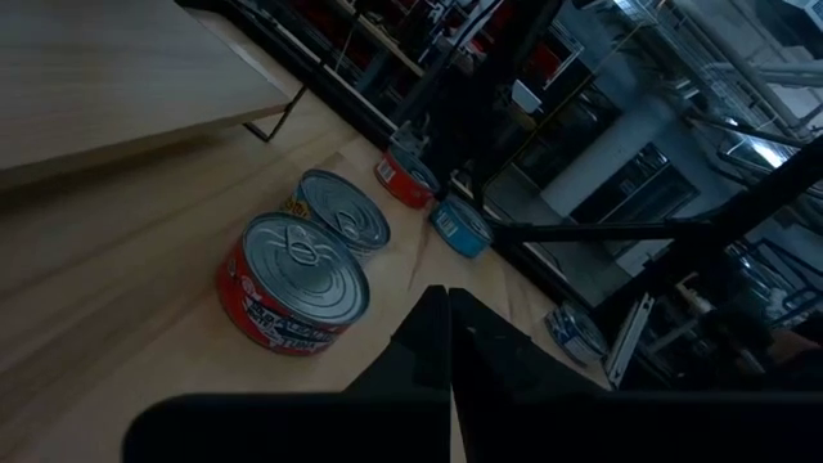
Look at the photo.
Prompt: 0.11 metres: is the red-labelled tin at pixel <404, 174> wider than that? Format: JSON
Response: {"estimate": false}

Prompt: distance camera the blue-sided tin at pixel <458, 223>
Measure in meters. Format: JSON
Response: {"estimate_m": 0.511}

